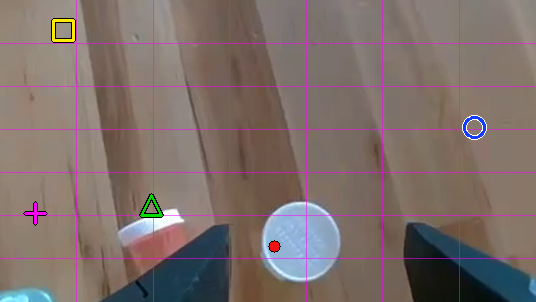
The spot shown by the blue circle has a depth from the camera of 220 millimetres.
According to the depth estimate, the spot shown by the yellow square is 225 millimetres from the camera.
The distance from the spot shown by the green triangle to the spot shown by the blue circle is 165 millimetres.
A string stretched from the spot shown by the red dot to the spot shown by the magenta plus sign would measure 124 millimetres.
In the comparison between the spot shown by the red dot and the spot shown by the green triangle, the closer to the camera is the spot shown by the red dot.
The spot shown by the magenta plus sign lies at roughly 204 millimetres from the camera.
